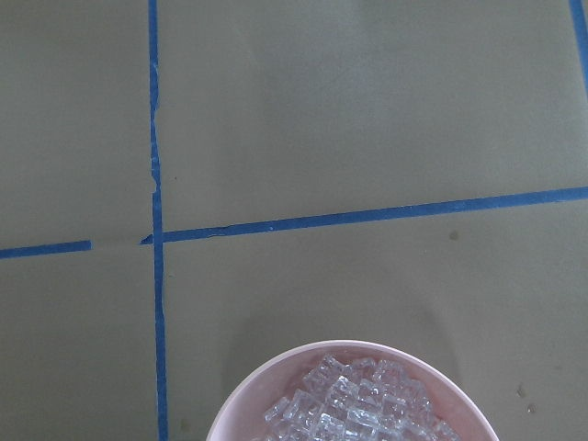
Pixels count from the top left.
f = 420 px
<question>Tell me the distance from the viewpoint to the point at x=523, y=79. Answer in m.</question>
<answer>Roughly 0.378 m.</answer>
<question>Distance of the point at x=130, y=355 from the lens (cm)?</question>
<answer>Roughly 40.8 cm.</answer>
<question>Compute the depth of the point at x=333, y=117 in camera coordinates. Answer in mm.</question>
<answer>Roughly 404 mm.</answer>
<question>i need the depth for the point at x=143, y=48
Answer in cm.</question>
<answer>Roughly 45.0 cm.</answer>
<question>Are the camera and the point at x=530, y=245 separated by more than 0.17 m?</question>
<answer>Yes.</answer>
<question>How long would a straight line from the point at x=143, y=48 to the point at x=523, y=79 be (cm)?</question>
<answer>Roughly 37.5 cm.</answer>
